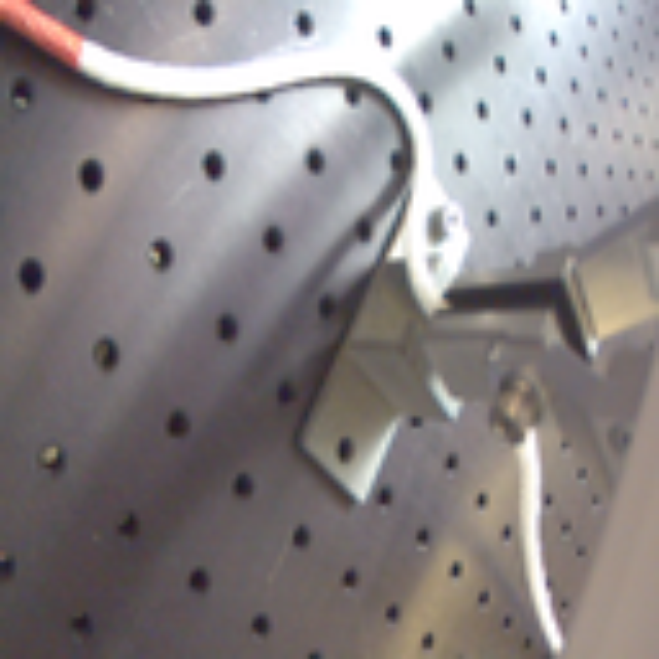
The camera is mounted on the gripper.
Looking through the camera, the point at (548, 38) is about 9.7 inches away.
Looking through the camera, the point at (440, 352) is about 5.4 inches away.
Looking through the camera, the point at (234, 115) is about 5.8 inches away.
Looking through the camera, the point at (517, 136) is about 9.0 inches away.
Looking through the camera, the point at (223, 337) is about 6.1 inches away.
